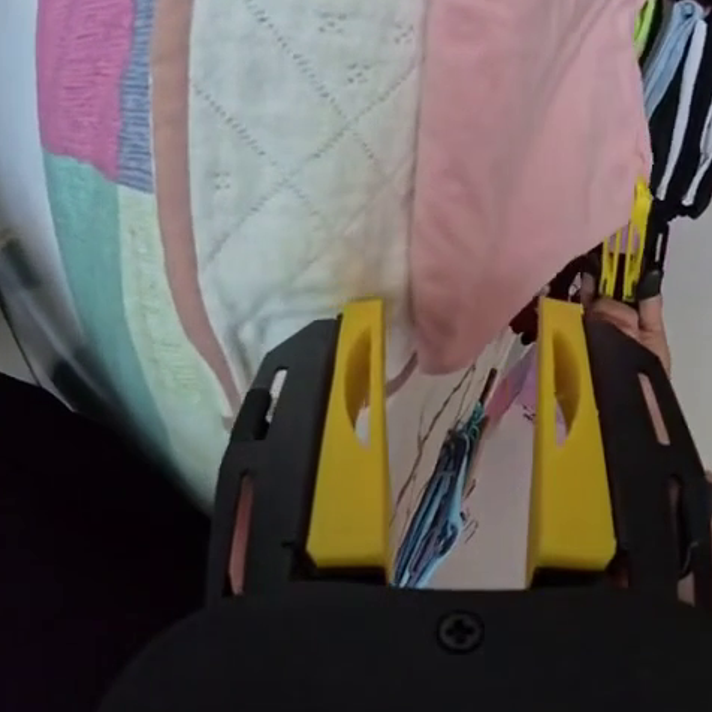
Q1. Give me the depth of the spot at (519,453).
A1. ~182.1 cm

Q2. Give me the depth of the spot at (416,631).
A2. ~5.0 cm

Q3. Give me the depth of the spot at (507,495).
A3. ~169.8 cm

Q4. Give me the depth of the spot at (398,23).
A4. ~11.3 cm

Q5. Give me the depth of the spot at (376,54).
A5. ~11.9 cm

